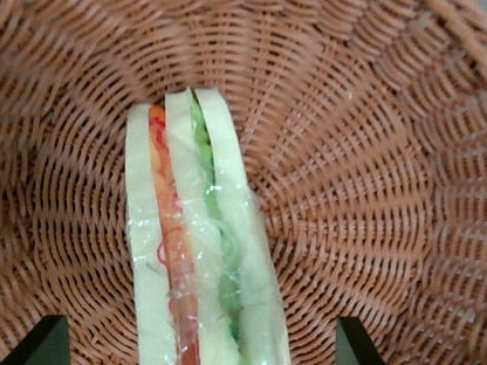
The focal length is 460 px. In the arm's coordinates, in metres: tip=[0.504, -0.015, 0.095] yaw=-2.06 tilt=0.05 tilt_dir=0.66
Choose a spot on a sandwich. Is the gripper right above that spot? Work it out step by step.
Sandwich: pixel (203, 295)
Spot straight below the gripper: (205, 323)
Gap right in the image ≈ 0.000 m
Gap up in the image ≈ 0.013 m
Image right, in the arm's axes = (cos(yaw), sin(yaw)) = (cos(-2.06), sin(-2.06)) = (-0.470, -0.883)
Image up, in the arm's axes = (-sin(yaw), cos(yaw)) = (0.883, -0.470)
Move = gap right × image right + gap up × image up = 0.000 × (-0.470, -0.883) + 0.013 × (0.883, -0.470) = (0.011, -0.006) m
Target = tip + move = (0.504, -0.015) + (0.011, -0.006) = (0.515, -0.021) m
Distance to move = √(0.011² + (-0.006)²) = 0.013 m
Lined up (within 0.02 m)? 0.013 < 0.02, so yes
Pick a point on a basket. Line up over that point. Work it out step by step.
Basket: pixel (424, 125)
Spot straight below the gripper: (205, 323)
Gap right in the image ≈ 0.101 m
Gap up in the image ≈ 0.068 m
Image right, in the arm's axes = (cos(yaw), sin(yaw)) = (cos(-2.06), sin(-2.06)) = (-0.470, -0.883)
Image up, in the arm's axes = (-sin(yaw), cos(yaw)) = (0.883, -0.470)
Move = gap right × image right + gap up × image up = 0.101 × (-0.470, -0.883) + 0.068 × (0.883, -0.470) = (0.013, -0.121) m
Target = tip + move = (0.504, -0.015) + (0.013, -0.121) = (0.517, -0.136) m
Distance to move = √(0.013² + (-0.121)²) = 0.122 m
Lined up to begin with (within 0.02 m)? 0.122 ≥ 0.02, so no
